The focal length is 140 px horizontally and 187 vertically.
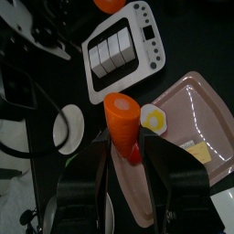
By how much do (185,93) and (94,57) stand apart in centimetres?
19.4

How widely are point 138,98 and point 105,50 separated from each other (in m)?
0.10

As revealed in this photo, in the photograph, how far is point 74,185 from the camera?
0.235ft

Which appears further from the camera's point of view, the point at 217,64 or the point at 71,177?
the point at 217,64

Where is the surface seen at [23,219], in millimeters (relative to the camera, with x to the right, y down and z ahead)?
(-233, 189, 350)

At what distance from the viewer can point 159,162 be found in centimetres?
8.6

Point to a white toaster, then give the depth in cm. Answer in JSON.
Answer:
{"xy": [123, 46], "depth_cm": 27.9}

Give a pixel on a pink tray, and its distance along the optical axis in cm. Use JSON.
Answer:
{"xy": [201, 106], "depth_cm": 26.7}

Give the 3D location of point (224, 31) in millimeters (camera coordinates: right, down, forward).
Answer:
(209, -125, 279)

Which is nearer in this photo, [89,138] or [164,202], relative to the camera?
[164,202]

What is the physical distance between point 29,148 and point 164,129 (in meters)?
0.39

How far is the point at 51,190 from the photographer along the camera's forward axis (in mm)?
368

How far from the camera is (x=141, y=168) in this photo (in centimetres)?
29.5

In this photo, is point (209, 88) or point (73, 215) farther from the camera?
point (209, 88)

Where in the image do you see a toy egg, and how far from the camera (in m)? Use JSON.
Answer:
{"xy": [153, 117], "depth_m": 0.280}

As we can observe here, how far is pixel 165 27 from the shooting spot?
32.9cm

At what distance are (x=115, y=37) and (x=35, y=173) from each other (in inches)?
13.85

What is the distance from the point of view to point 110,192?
0.30 metres

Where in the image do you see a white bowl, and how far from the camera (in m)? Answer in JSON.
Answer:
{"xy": [76, 124], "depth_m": 0.371}

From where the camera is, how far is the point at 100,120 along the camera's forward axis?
1.145 feet

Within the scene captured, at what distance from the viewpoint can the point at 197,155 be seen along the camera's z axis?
0.754 ft
